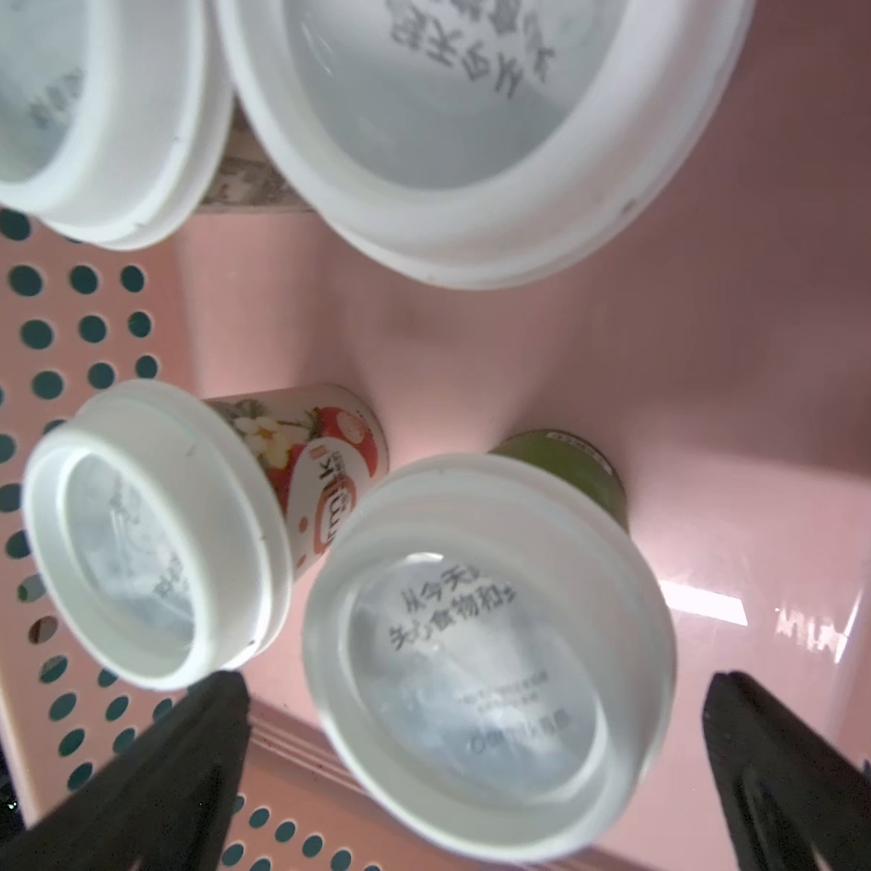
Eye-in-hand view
Is the yogurt lid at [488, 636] narrow enough to go between the gripper's fingers at their full opening of 1.3 inches?
No
Ignoring left and right, is the yogurt lid up or down from the pink basket at [846, 355] in the picture?
down
Horizontally in the image, is the pink basket at [846, 355] on the left or the right of the yogurt lid?
right
